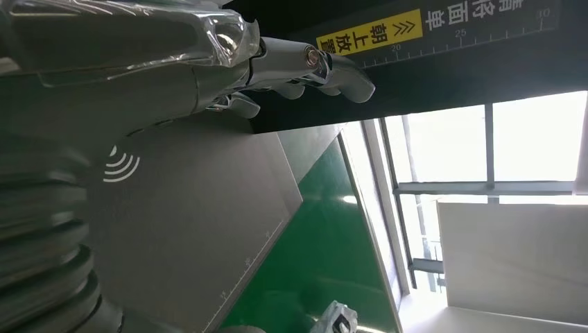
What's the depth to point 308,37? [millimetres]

275 mm

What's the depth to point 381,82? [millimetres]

270 mm

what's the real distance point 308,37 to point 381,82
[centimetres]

7.9 cm

